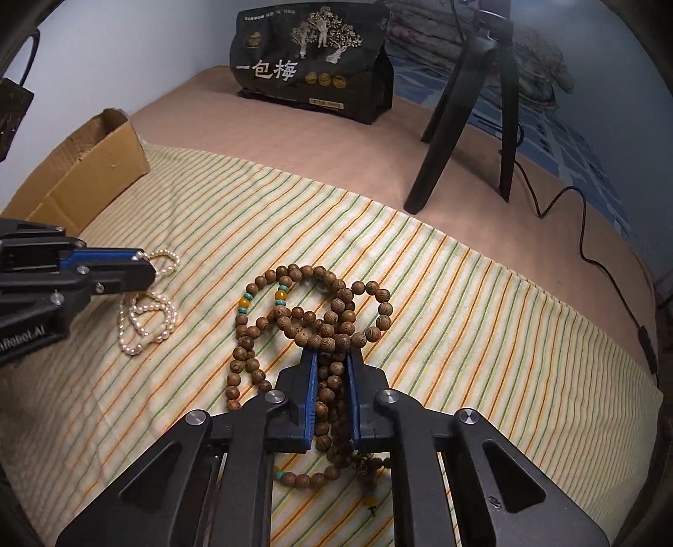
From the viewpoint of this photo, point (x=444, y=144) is 15.3cm away.
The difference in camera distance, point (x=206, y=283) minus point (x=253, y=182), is -4.6cm.
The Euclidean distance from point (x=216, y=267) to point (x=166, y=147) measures 19.7cm.
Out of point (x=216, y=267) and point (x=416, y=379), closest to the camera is point (x=416, y=379).
